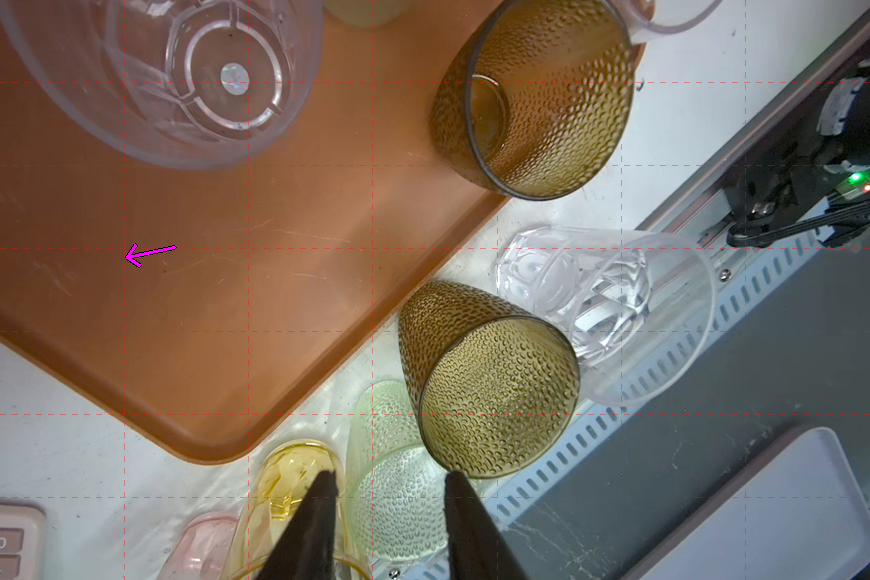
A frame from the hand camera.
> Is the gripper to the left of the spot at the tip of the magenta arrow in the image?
nope
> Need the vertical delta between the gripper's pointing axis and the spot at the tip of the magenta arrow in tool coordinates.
up 17 millimetres
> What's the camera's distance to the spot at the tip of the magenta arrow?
195 millimetres
